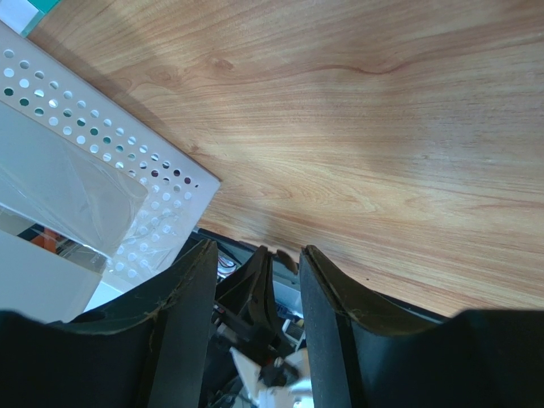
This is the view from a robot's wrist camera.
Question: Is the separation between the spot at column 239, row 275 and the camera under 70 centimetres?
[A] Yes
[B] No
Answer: [A] Yes

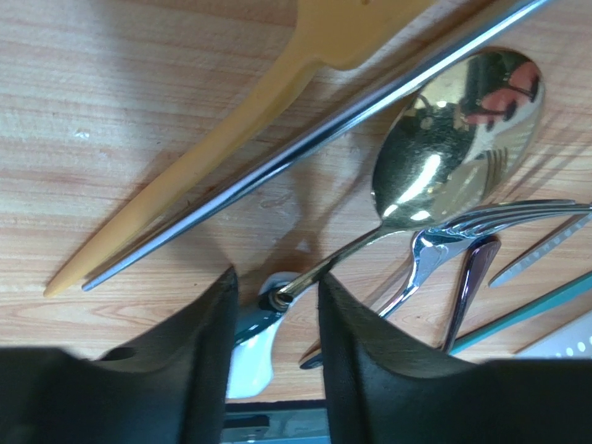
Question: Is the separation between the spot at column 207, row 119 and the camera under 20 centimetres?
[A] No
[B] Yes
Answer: [B] Yes

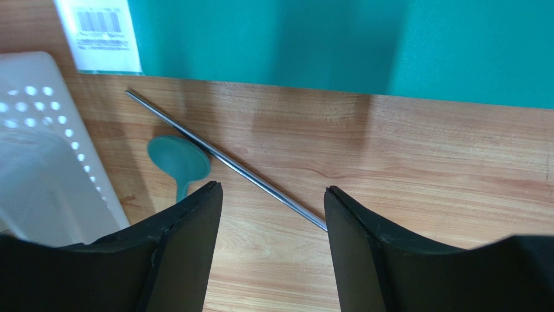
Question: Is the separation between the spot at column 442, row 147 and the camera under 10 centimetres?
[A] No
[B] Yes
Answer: [A] No

